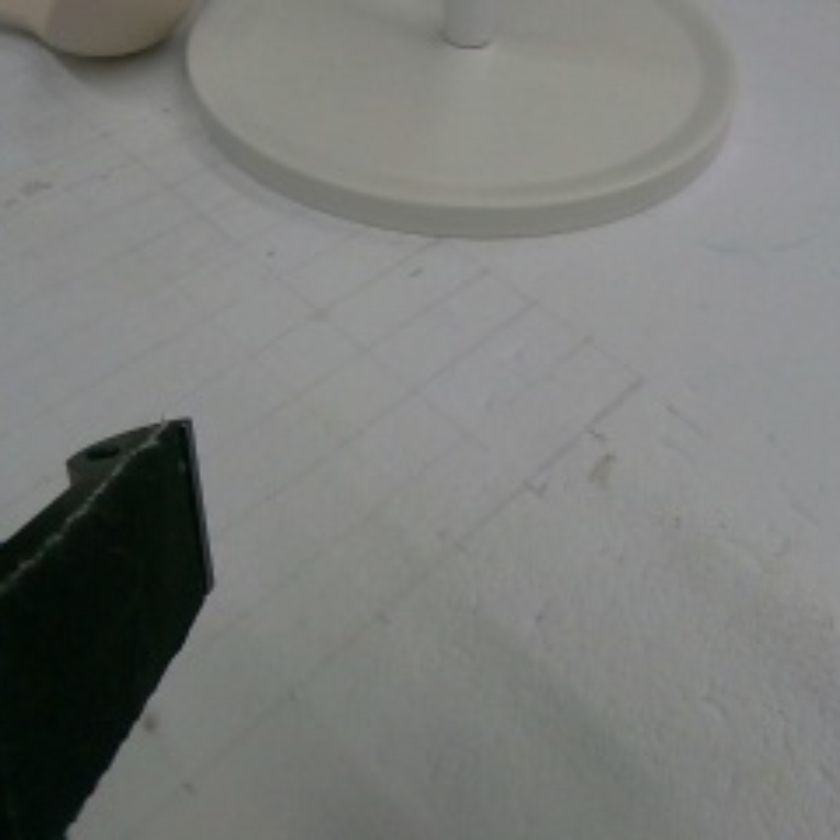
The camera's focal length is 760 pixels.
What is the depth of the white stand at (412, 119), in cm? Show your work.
Actual size: about 17.4 cm
Opposite edges: (211, 119), (726, 119)
Apparent size = 726 - 211 = 515 px
Depth = focal length * actual size / apparent size = 760 * 17.4 / 515 = 25.7 cm
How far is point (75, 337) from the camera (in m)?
0.203
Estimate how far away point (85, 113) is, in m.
0.269
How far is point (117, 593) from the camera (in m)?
0.072
